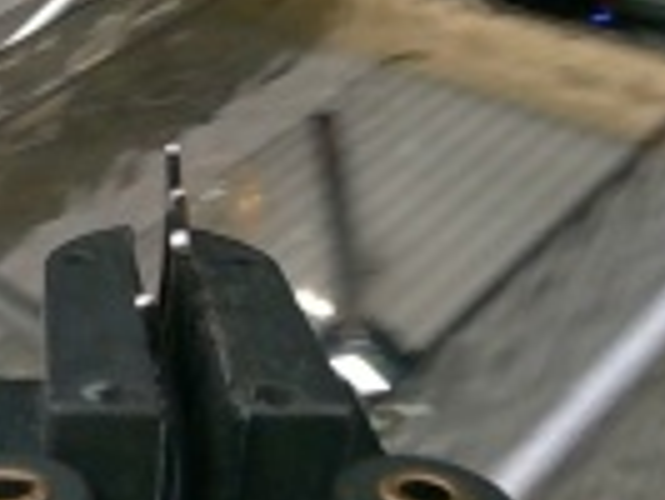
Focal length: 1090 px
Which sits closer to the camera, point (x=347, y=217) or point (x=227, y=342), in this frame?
Point (x=227, y=342).
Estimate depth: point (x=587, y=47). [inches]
17.3 inches.
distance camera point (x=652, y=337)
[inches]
14.1 inches.
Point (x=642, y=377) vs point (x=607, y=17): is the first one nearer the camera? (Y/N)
Y.
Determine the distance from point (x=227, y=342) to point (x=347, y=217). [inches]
12.4 inches.
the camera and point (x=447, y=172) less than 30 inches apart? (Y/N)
Y.
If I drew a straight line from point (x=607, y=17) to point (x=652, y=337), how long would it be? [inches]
5.4 inches.
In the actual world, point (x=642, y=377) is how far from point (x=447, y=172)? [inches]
7.3 inches.
